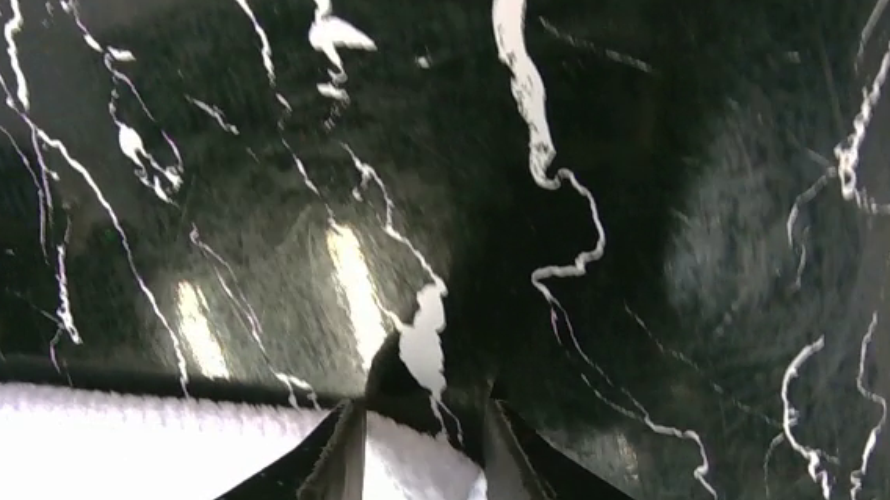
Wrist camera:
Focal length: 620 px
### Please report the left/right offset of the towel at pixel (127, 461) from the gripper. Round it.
8cm to the left

